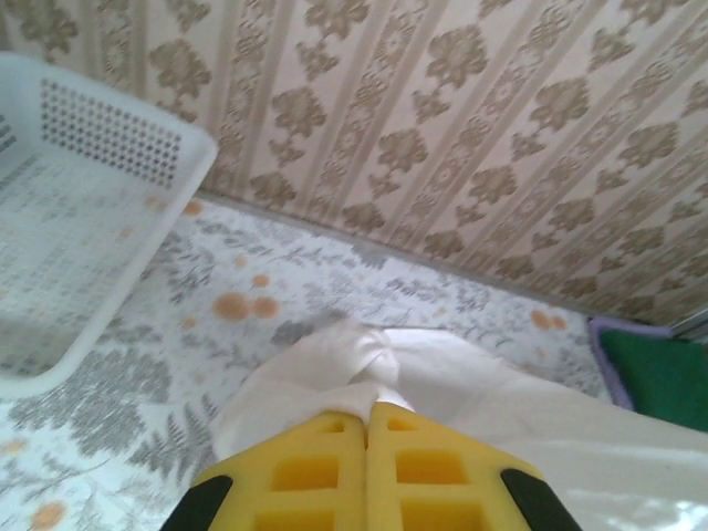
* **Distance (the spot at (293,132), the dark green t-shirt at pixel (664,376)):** 69.2 cm
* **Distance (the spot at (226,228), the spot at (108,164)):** 16.6 cm
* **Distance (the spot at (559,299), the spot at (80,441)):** 73.7 cm
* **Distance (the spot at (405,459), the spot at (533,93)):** 52.2 cm
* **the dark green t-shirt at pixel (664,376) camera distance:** 69.1 cm
